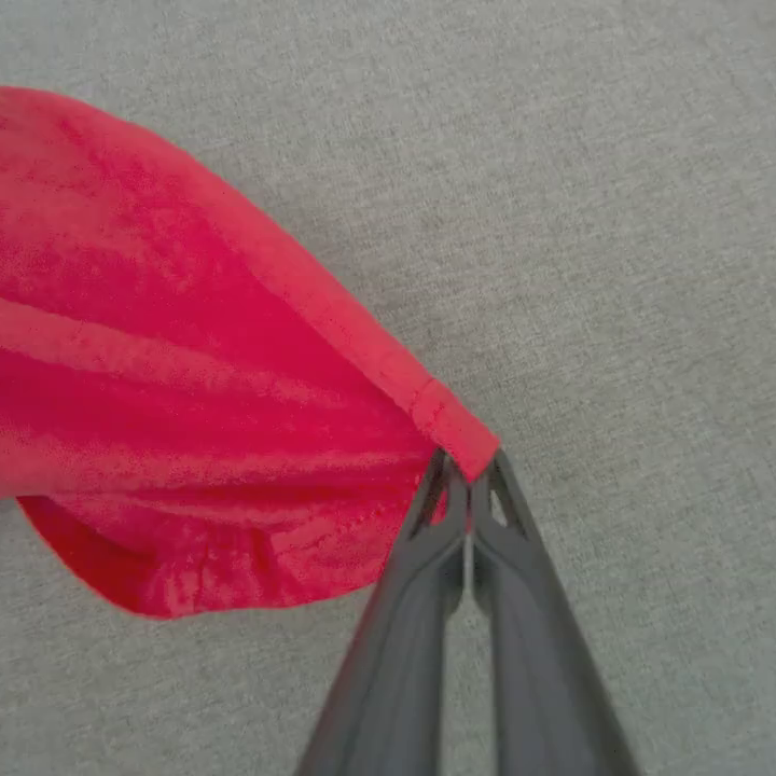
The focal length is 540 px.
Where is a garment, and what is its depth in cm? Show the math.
Pixel: (105, 344)
Edge pixels: (136, 126), (140, 613)
Span in the image = √((140 - 136)² + (613 - 126)²) = 487 px
Physical span ≈ 13.2 cm
Depth = focal length × physical span / span in the image = 540 × 13.2 / 487 = 14.6 cm
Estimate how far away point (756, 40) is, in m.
0.195
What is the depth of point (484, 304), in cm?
16.6
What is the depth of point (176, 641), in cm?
13.9
